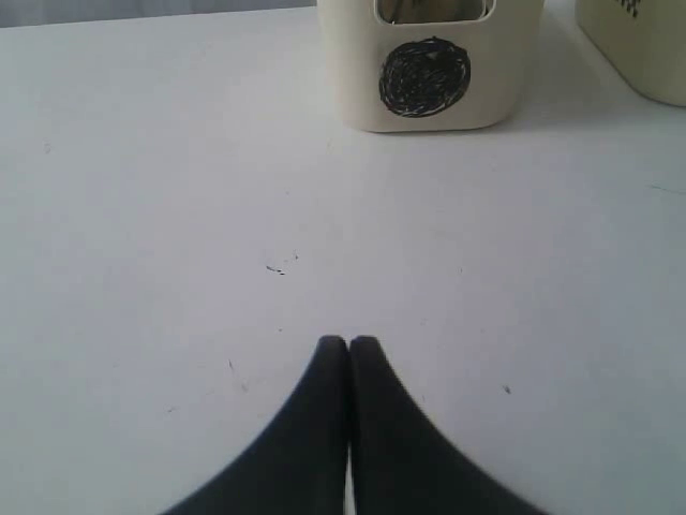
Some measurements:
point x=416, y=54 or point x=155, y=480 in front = point x=155, y=480
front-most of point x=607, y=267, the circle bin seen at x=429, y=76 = point x=607, y=267
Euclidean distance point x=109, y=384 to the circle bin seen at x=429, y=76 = 29 cm
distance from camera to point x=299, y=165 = 40 cm
